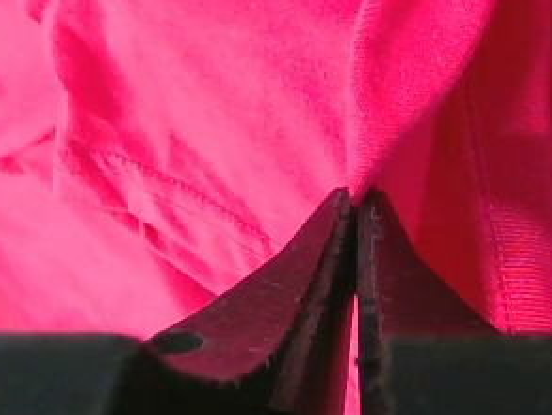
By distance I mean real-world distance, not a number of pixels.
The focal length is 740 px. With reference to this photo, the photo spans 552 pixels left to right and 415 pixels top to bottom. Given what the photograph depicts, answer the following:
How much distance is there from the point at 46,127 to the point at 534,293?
20.1cm

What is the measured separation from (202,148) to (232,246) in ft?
0.100

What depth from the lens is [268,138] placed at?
7.53 inches

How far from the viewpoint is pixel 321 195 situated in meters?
0.187

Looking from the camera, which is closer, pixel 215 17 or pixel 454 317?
pixel 454 317

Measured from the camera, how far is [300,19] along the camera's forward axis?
6.41 inches

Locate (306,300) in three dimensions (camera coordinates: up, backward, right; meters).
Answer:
(-0.011, -0.092, 0.004)

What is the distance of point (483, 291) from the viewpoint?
0.493 ft

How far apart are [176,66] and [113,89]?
1.47 inches

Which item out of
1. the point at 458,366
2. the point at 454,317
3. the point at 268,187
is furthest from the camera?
the point at 268,187

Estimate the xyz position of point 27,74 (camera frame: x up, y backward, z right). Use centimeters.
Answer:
(5.0, -28.5, -9.1)

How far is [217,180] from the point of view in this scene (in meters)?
0.217

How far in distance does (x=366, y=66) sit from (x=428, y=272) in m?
0.047

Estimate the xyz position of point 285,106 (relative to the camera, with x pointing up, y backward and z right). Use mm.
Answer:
(25, -181, 2)

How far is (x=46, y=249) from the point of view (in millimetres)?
357

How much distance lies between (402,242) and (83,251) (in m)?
0.232

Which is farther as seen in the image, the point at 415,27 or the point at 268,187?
the point at 268,187

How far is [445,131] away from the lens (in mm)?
141

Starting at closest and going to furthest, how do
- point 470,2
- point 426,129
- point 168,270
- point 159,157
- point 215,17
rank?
point 470,2, point 426,129, point 215,17, point 159,157, point 168,270

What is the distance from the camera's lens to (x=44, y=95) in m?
0.277

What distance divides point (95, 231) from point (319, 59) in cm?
15.4

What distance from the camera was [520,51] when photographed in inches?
4.84

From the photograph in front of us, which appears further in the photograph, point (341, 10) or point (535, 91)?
point (341, 10)
